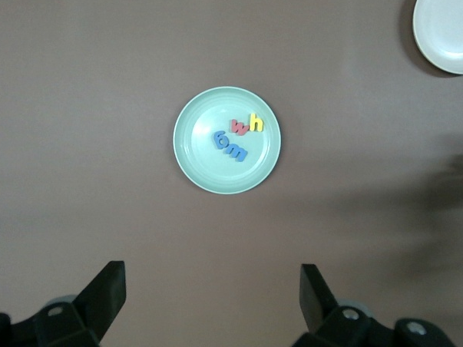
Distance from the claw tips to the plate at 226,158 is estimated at 0.42 m.
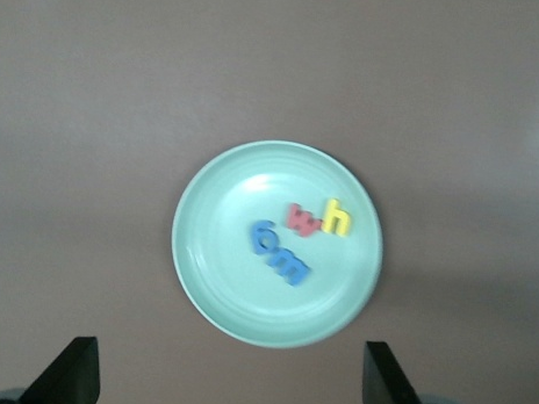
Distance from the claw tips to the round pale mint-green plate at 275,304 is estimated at 0.30 m.
